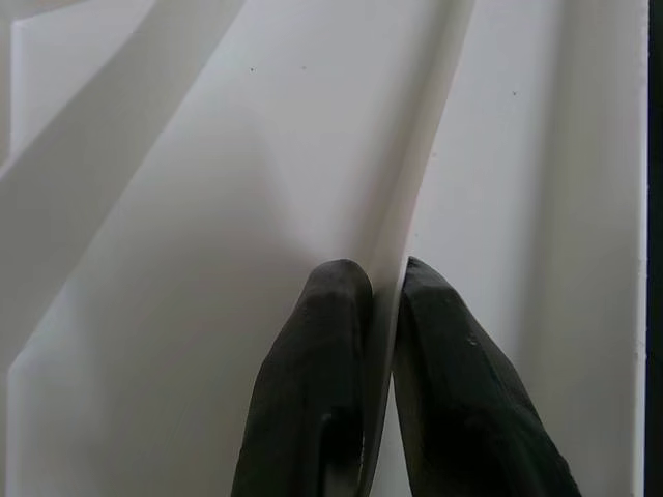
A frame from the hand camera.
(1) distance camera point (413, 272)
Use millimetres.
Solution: 82 mm
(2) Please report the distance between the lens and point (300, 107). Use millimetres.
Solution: 143 mm
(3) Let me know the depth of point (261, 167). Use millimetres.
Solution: 133 mm
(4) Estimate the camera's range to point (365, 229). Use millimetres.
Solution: 123 mm
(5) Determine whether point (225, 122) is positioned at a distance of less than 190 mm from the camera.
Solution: yes
